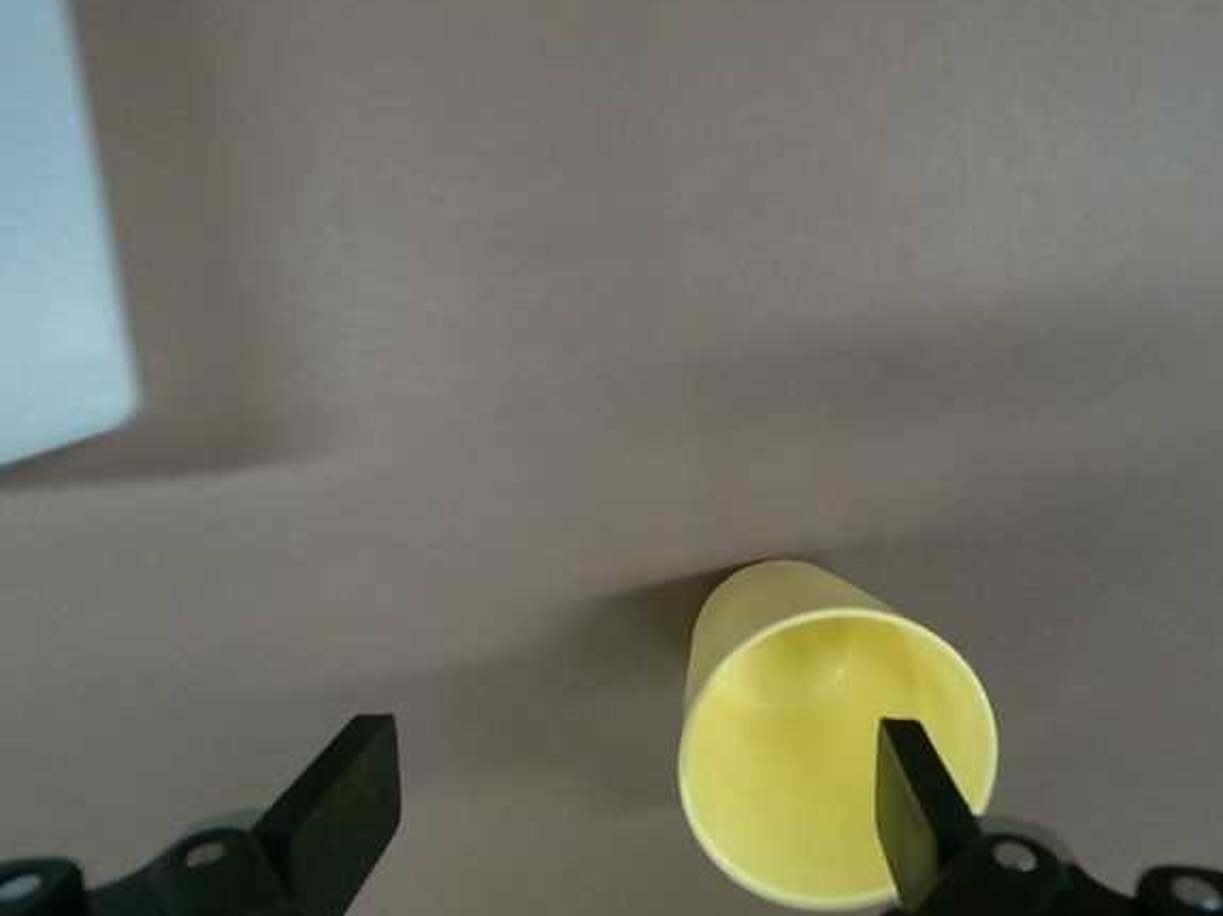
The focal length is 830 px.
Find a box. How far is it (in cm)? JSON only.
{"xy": [52, 194], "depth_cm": 24.1}
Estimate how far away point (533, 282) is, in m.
0.255
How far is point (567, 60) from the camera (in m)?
0.248
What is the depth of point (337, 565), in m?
0.262
